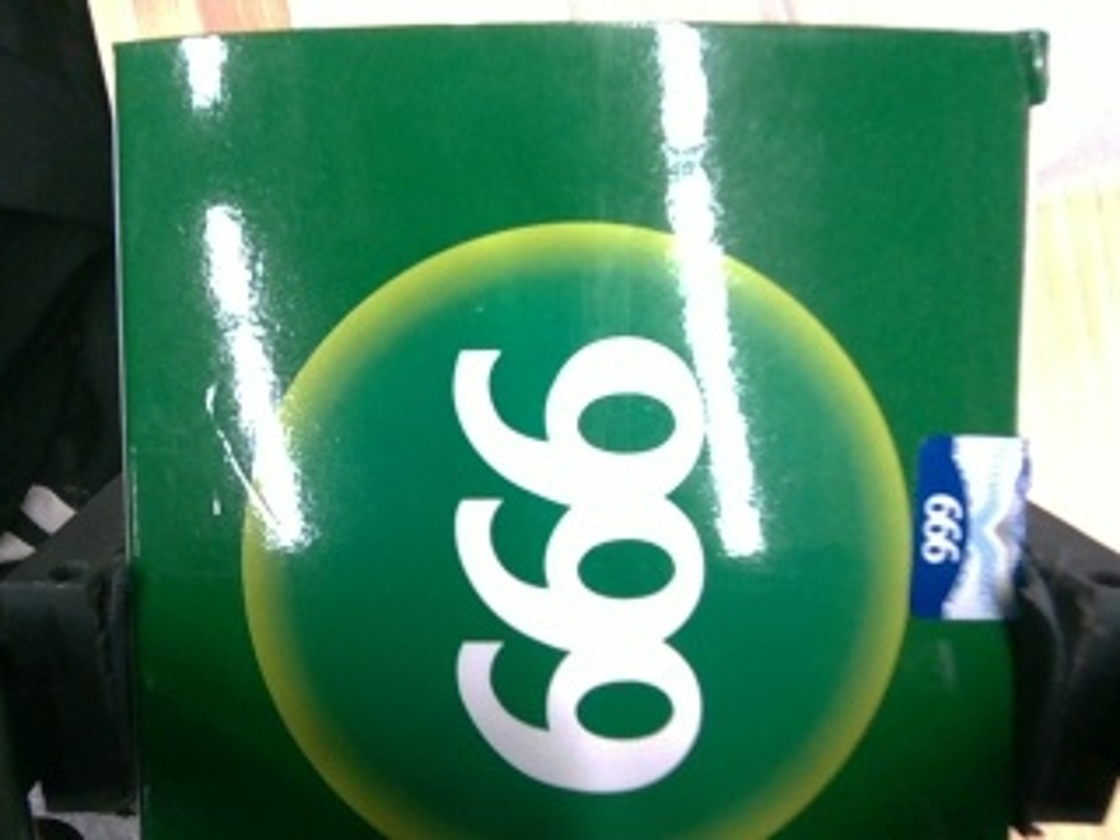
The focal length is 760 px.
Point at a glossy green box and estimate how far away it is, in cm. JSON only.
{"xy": [575, 278], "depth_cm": 6.2}
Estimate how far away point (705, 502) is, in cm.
6.4
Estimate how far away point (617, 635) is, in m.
0.065
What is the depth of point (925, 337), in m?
0.064
